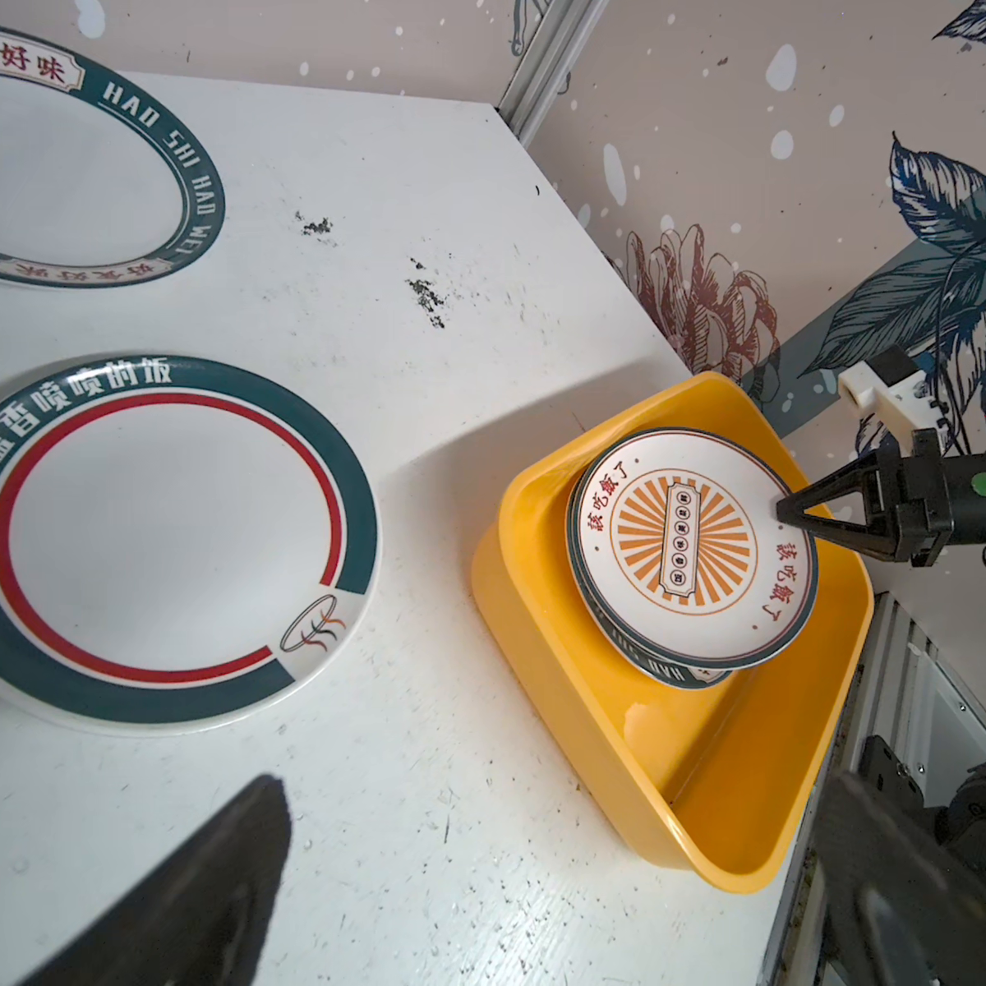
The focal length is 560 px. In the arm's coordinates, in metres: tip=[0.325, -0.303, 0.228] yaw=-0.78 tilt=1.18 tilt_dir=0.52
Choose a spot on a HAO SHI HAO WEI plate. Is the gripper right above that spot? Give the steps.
HAO SHI HAO WEI plate: pixel (146, 536)
Going straight down, the gripper lands at: (279, 876)
Gap right in the picture ≈ -0.095 m
Gap up in the picture ≈ 0.127 m
Picture right, in the arm's axes = (cos(yaw), sin(yaw)) = (cos(-0.78), sin(-0.78)) = (0.711, -0.703)
Picture up, in the arm's axes = (-sin(yaw), cos(yaw)) = (0.703, 0.711)
Move = gap right × picture right + gap up × picture up = -0.095 × (0.711, -0.703) + 0.127 × (0.703, 0.711) = (0.022, 0.157) m
Target = tip + move = (0.325, -0.303) + (0.022, 0.157) = (0.347, -0.146) m
Distance to move = √(0.022² + 0.157²) = 0.159 m
Lined up (within 0.02 m)? 0.159 ≥ 0.02, so no
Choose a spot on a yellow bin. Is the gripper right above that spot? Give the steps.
Yellow bin: pixel (694, 765)
Going straight down, the gripper lands at: (279, 876)
Gap right in the picture ≈ 0.257 m
Gap up in the picture ≈ 0.064 m
Picture right, in the arm's axes = (cos(yaw), sin(yaw)) = (cos(-0.78), sin(-0.78)) = (0.711, -0.703)
Picture up, in the arm's axes = (-sin(yaw), cos(yaw)) = (0.703, 0.711)
Move = gap right × picture right + gap up × picture up = 0.257 × (0.711, -0.703) + 0.064 × (0.703, 0.711) = (0.228, -0.135) m
Target = tip + move = (0.325, -0.303) + (0.228, -0.135) = (0.553, -0.438) m
Distance to move = √(0.228² + (-0.135)²) = 0.265 m
Lined up (within 0.02 m)? 0.265 ≥ 0.02, so no
